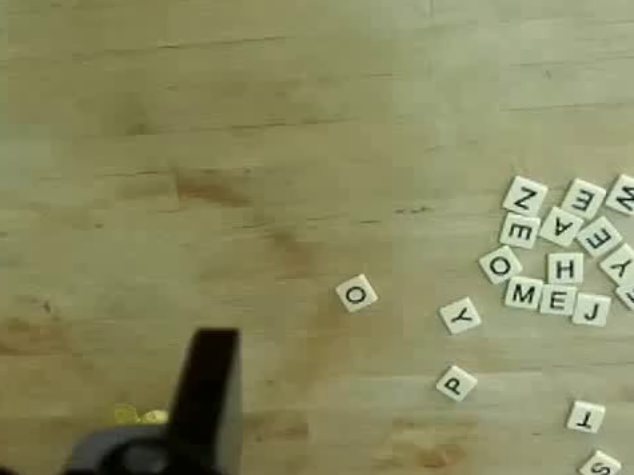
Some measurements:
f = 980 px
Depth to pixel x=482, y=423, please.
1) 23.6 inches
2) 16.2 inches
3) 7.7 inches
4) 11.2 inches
1)
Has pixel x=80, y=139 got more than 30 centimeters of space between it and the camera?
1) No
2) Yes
2)
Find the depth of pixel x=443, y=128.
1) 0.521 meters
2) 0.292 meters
1)
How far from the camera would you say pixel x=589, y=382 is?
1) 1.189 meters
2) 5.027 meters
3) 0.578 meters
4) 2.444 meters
3)
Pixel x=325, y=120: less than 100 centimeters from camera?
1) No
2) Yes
2)
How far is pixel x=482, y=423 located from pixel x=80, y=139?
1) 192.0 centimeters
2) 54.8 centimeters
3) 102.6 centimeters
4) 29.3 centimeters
4)
